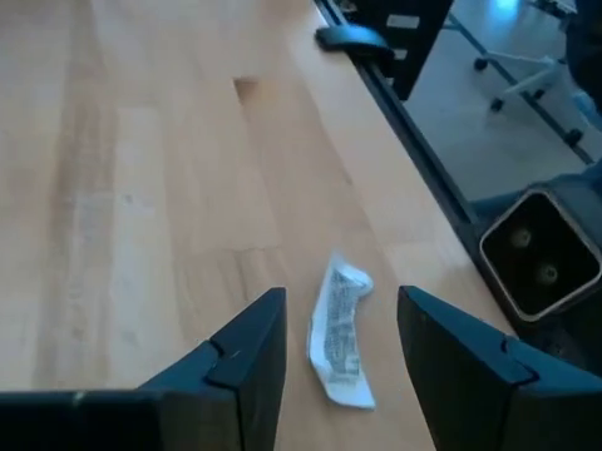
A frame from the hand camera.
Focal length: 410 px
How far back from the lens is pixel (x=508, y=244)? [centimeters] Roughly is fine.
Its depth is about 17 cm.
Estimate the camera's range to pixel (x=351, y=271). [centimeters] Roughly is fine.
The camera is 17 cm from pixel (x=351, y=271).
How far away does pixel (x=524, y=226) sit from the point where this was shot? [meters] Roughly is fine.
Around 0.16 m.
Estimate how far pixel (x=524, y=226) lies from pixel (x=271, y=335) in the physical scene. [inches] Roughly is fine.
My estimate is 5 in.
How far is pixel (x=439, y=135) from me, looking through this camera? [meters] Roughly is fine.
Looks like 1.75 m.
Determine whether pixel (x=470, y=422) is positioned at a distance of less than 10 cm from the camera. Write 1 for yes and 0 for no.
1
